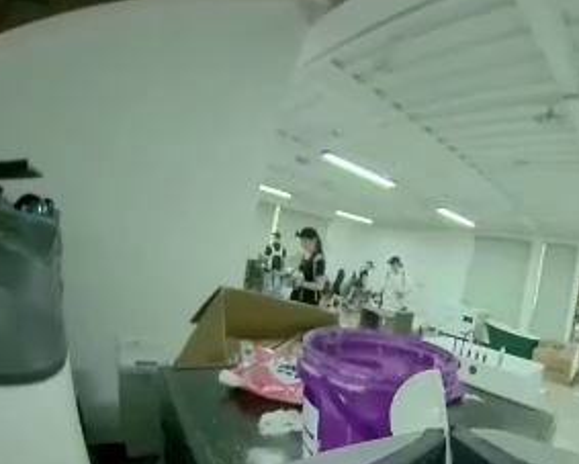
Operator: So how far is pixel x=344, y=86 from pixel x=183, y=299 in m?
Robot: Estimated: 2.03 m.
Operator: Tell me how far it is between pixel x=547, y=174 and pixel x=230, y=434. Measure in m.
Robot: Estimated: 3.82 m.
Operator: For my depth test, please say which of pixel x=547, y=174 and pixel x=526, y=415 is the farther object.
Robot: I'd go with pixel x=547, y=174.
